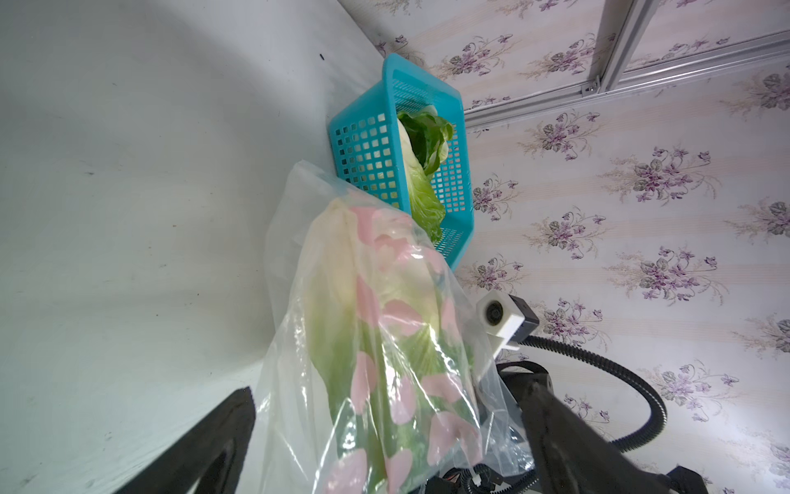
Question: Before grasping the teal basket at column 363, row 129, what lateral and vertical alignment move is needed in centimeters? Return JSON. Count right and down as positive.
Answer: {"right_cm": -2.9, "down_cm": -5.6}

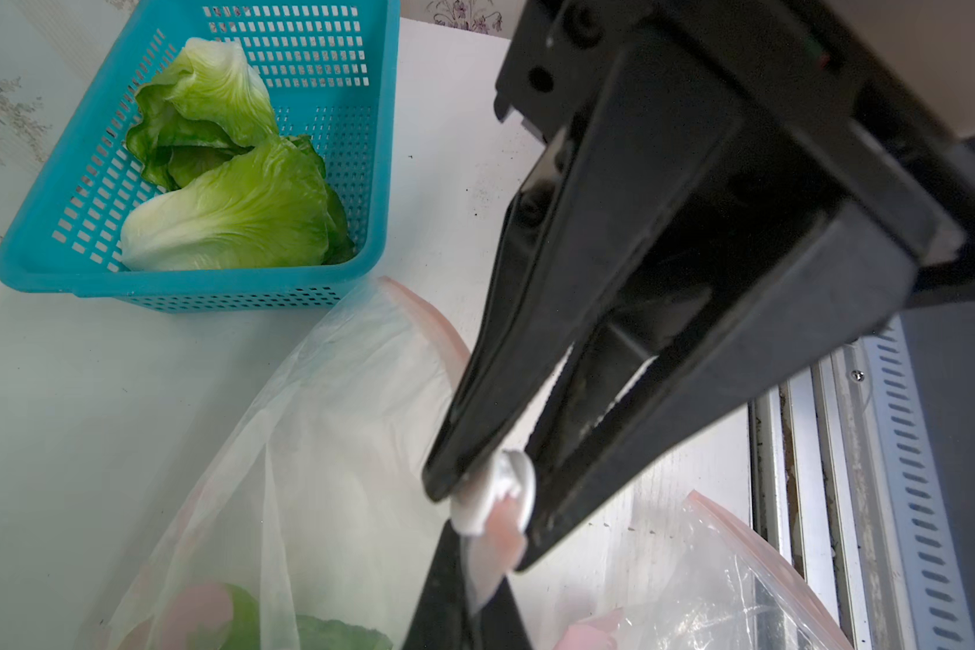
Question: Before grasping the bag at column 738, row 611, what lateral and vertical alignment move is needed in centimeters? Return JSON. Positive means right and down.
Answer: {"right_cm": 18.6, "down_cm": 20.6}

